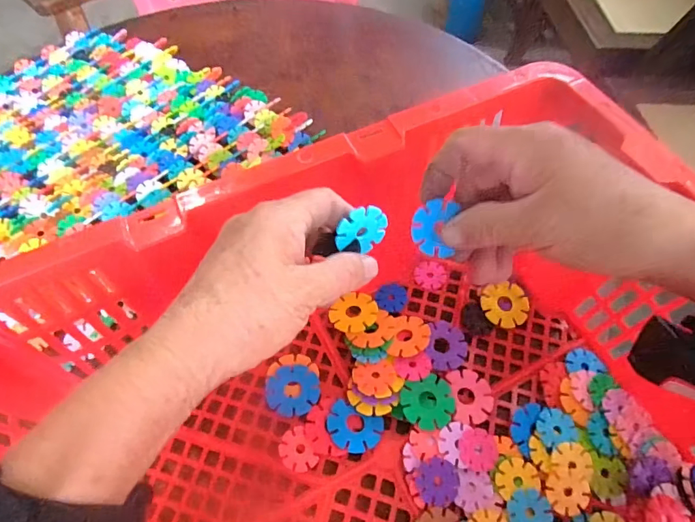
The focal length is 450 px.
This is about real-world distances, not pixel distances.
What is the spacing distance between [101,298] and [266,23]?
0.537 m

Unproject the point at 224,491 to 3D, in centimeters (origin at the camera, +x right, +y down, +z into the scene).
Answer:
(-9.2, 17.3, 33.5)

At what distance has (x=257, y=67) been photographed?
607 mm

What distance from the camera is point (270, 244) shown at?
0.670 feet

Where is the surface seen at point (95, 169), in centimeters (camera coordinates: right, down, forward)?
(-27.9, -10.1, 49.3)

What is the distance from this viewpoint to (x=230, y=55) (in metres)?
0.621

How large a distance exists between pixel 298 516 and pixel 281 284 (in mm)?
212

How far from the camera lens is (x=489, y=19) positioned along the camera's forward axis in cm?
159.8

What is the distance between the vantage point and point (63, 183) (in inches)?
18.95

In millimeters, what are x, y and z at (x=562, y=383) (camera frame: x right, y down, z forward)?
(175, 99, 363)

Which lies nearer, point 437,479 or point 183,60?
point 437,479

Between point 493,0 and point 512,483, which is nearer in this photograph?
point 512,483

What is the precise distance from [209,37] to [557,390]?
62.8 cm

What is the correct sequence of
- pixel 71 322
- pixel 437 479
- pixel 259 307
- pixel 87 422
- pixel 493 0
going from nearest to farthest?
pixel 87 422 < pixel 259 307 < pixel 71 322 < pixel 437 479 < pixel 493 0

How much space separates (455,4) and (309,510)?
4.899 ft

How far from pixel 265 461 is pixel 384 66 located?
50.4 cm

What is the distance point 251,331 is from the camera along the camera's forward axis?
0.190m

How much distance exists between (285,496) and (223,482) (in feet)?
0.162

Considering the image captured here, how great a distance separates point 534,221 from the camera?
0.209 meters

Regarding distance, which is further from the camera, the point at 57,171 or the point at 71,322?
the point at 57,171

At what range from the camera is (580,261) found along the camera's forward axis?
0.655 feet

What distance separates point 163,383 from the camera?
6.76 inches

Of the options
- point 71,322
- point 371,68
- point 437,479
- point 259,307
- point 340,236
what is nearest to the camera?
point 259,307
